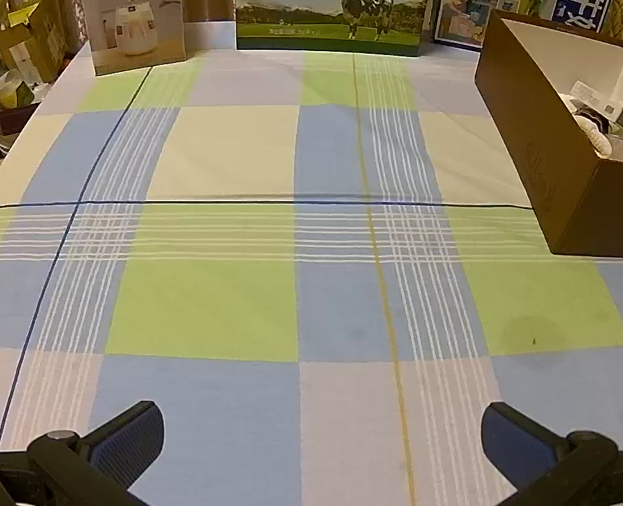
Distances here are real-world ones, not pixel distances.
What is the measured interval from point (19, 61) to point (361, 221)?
1.010m

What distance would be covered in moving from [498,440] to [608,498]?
0.044m

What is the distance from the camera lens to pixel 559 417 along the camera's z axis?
313mm

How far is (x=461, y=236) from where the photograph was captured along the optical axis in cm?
44.3

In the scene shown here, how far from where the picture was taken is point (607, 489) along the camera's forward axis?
0.236 ft

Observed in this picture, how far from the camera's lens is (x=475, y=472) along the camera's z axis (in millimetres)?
287

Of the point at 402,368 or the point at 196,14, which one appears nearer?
the point at 402,368

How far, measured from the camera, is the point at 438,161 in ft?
1.701

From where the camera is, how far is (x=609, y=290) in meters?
0.403

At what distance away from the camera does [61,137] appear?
526mm

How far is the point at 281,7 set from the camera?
632mm

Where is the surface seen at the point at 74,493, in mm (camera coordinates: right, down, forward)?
(-40, 39, 68)

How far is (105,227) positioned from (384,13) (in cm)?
48.5

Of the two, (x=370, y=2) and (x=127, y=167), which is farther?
(x=370, y=2)

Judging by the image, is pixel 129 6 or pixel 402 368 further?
pixel 129 6

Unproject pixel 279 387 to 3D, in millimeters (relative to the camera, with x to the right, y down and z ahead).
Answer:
(-23, 93, 330)

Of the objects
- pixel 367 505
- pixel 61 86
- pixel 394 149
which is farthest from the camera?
pixel 61 86

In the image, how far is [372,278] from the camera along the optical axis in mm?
404

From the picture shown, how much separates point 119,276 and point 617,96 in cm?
73.7

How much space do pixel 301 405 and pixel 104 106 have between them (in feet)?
1.528

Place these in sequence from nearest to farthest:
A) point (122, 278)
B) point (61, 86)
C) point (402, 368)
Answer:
point (402, 368) < point (122, 278) < point (61, 86)

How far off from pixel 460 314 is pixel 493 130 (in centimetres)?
29.9

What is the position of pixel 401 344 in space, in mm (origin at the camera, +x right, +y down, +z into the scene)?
(68, 68, 359)
